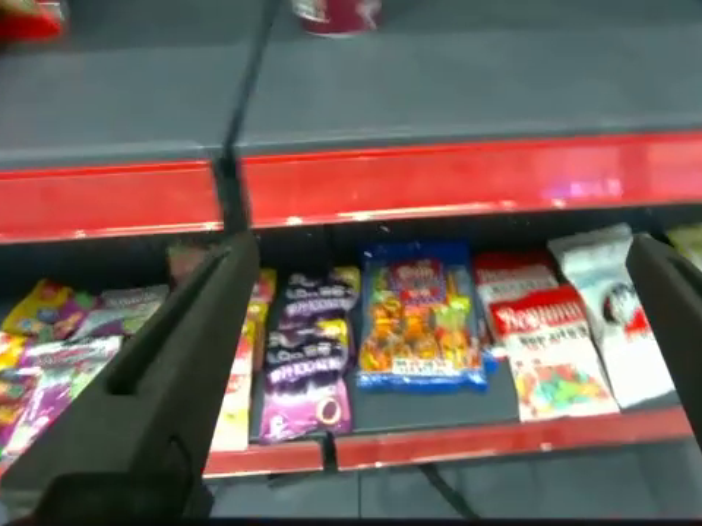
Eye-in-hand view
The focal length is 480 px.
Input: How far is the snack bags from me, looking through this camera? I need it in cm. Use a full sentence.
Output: The depth at the snack bags is 62.8 cm.
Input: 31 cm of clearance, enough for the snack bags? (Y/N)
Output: Y.
